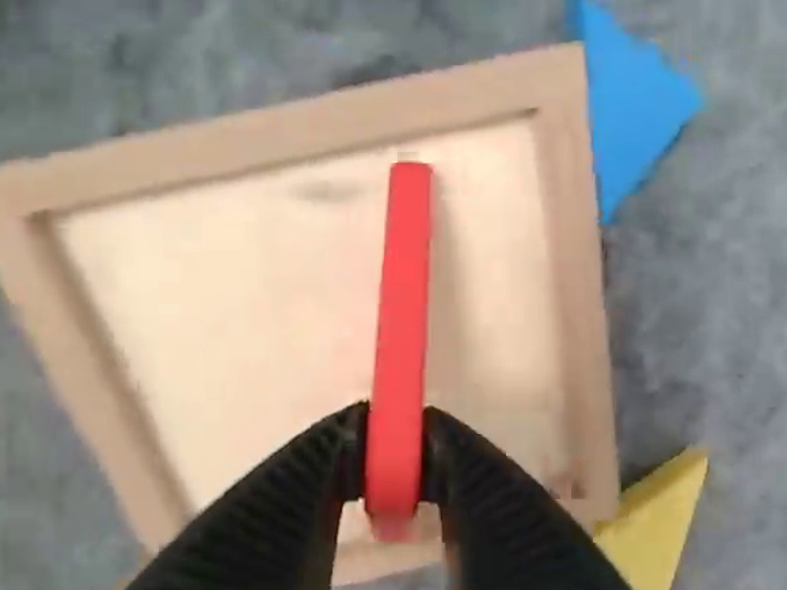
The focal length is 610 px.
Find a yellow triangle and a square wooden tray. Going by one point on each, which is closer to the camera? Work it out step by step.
Yellow triangle: pixel (643, 541), depth ≈ 18.3 cm
Square wooden tray: pixel (189, 270), depth ≈ 13.4 cm
Comparison: 13.4 < 18.3
Answer: square wooden tray
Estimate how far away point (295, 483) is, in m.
0.101
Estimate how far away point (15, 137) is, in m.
0.122
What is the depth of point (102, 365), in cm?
13.4
